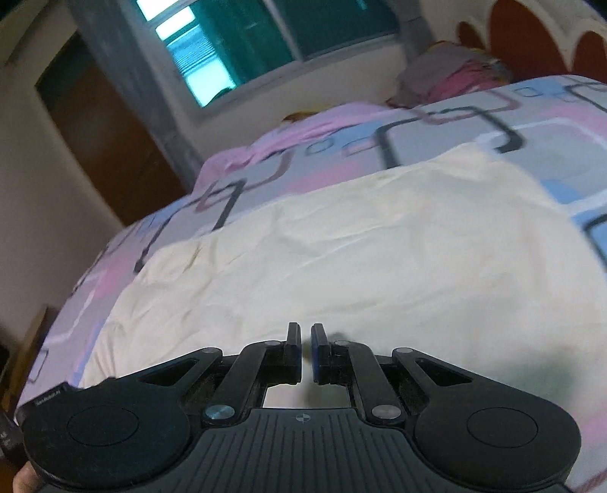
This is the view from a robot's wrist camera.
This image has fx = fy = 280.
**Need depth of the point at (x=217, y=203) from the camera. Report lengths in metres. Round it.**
0.59 m.

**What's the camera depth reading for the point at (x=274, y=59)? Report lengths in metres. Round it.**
1.53 m.

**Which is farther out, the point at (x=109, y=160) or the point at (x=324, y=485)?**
The point at (x=109, y=160).

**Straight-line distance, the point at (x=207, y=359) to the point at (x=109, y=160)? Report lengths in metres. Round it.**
2.52 m.

